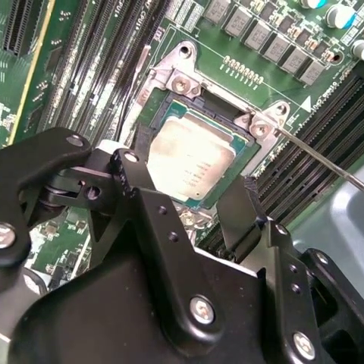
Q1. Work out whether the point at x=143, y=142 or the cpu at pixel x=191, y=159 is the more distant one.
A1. the cpu at pixel x=191, y=159

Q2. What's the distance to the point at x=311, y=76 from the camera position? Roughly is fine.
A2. about 0.14m

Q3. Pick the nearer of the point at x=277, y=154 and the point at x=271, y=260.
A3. the point at x=271, y=260

